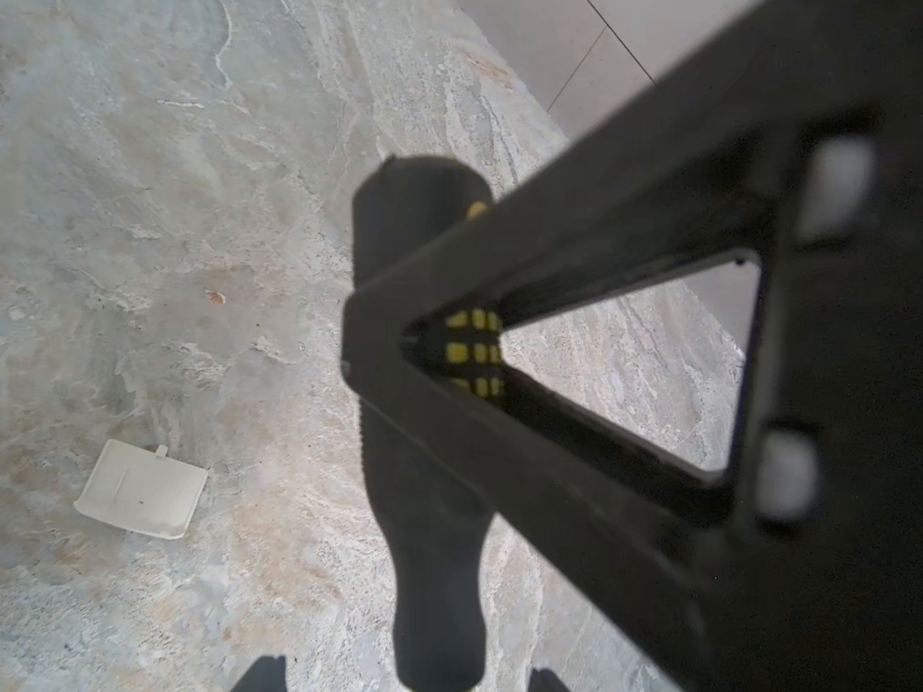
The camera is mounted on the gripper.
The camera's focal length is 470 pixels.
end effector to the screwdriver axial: 1in.
